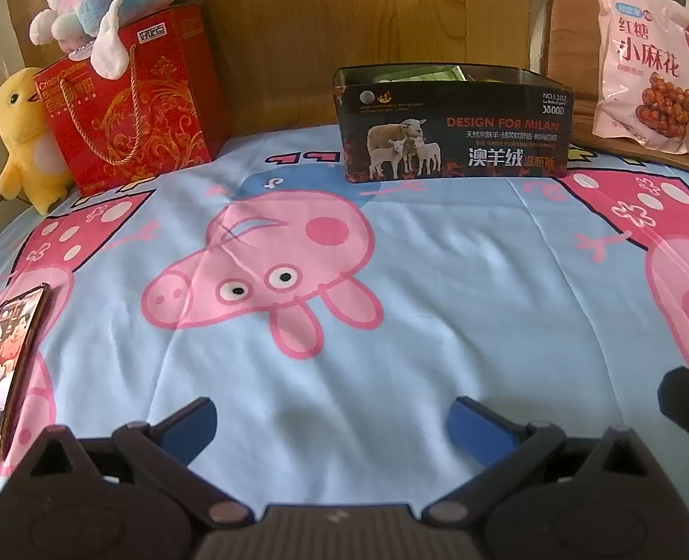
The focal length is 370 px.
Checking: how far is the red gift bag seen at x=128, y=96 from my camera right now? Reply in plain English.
Seen from the camera, the red gift bag seen at x=128, y=96 lies at a depth of 327 mm.
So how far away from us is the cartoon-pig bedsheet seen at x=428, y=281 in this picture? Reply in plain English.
The cartoon-pig bedsheet seen at x=428, y=281 has a depth from the camera of 205 mm.
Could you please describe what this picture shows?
A robot gripper faces a light blue sheet printed with cartoon pigs, with a red gift bag, a black box, plush toys, a pink snack packet and a phone around its edges.
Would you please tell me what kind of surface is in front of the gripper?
A bed-like surface with a cartoon-print sheet
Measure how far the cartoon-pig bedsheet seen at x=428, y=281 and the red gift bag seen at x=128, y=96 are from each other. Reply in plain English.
In the real scene, the cartoon-pig bedsheet seen at x=428, y=281 and the red gift bag seen at x=128, y=96 are separated by 374 mm, point to point.
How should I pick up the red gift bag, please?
Lift it gently by its rope handle, after moving the plush toy on top.
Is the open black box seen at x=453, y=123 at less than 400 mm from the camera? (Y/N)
Y
